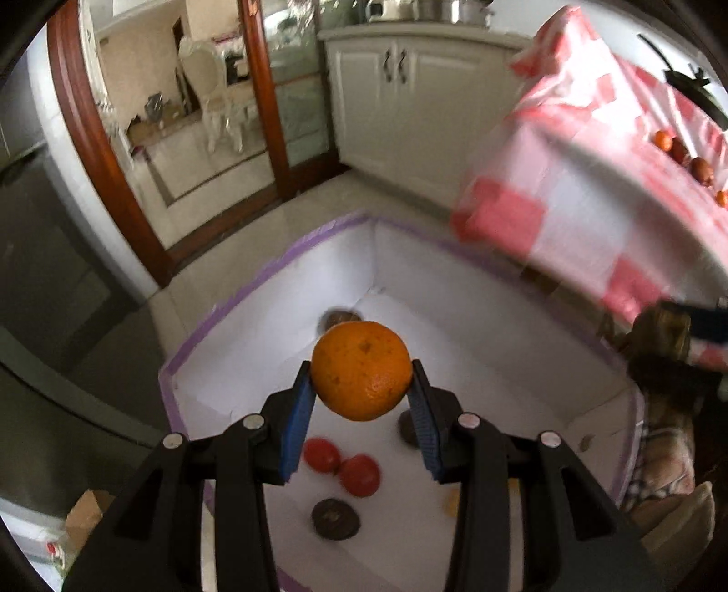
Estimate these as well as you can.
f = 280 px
Would the white box seen at (455, 291) be farther from the viewpoint than the red-and-white checked cloth seen at (568, 181)? -> Yes.
Is the spot at (238, 248) in excess of 600 mm from the lens? -> Yes.
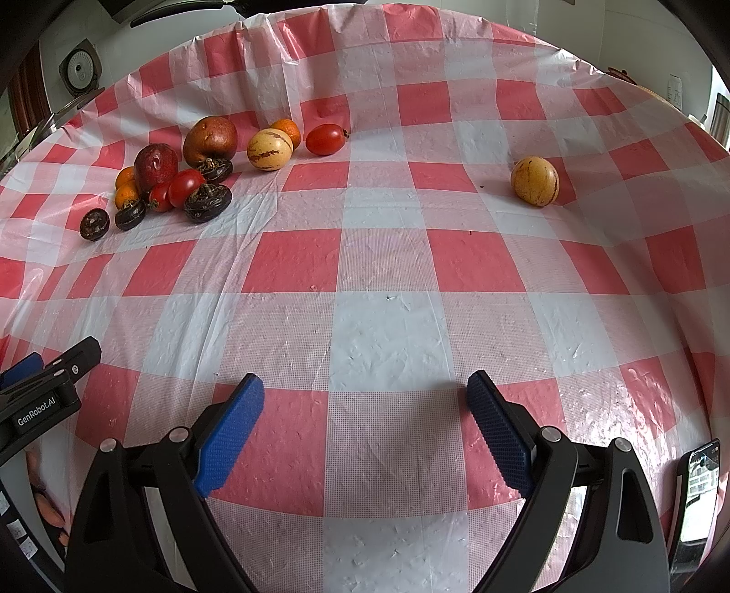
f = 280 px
Would the spot at (246, 123) be farther from the viewpoint than the spot at (266, 403)? -> Yes.
Is the worktop seen at (383, 329) in excess of 70 mm from the lens? -> Yes.
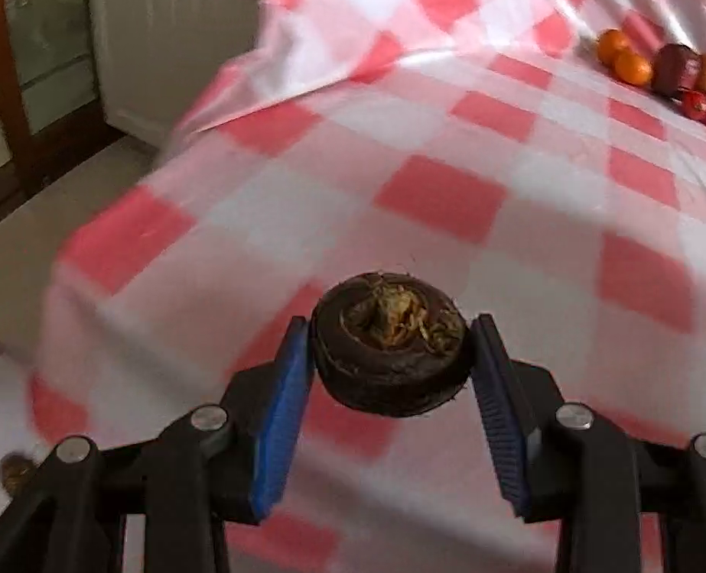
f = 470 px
Would the spot at (131, 399) be farther from the viewpoint than the dark brown round fruit seen at (391, 351)? -> Yes.
Is the spot at (162, 409) in excess of 80 mm from the lens? -> Yes.
